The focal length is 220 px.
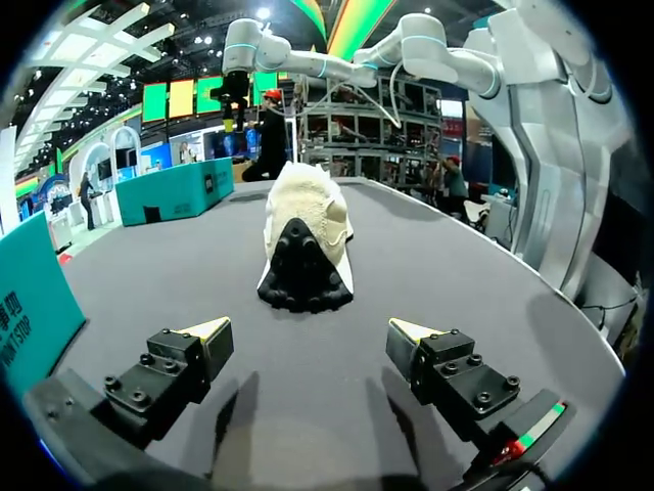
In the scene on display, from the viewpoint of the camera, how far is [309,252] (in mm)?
159

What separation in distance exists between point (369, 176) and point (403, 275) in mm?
2648

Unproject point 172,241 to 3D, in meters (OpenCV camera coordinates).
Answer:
(-0.286, -0.006, 0.346)

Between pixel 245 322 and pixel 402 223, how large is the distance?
0.343m

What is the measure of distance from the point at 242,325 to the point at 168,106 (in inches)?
247.55

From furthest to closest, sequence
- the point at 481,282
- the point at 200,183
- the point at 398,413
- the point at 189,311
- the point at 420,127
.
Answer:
the point at 420,127
the point at 200,183
the point at 481,282
the point at 189,311
the point at 398,413

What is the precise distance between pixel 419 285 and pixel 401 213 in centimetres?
29.6

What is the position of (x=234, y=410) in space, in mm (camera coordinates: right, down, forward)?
(-53, 102, 96)

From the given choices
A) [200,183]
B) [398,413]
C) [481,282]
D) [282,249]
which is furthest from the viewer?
[200,183]

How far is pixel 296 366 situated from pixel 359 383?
4.4 centimetres

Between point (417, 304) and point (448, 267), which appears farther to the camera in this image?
point (448, 267)

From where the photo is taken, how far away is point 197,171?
0.477m

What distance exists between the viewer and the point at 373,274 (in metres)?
0.242

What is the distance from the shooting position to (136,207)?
444 mm

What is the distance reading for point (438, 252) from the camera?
0.947 ft

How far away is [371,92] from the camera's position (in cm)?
199.4

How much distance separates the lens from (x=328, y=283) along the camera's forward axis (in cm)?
18.3

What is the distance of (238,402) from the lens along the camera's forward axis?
0.335 ft

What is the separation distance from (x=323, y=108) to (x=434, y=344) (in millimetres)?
2580

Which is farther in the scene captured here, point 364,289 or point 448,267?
point 448,267

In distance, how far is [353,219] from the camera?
1.413 feet

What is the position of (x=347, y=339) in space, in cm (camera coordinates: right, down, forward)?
(2.1, 7.3, 15.6)

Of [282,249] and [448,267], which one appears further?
[448,267]
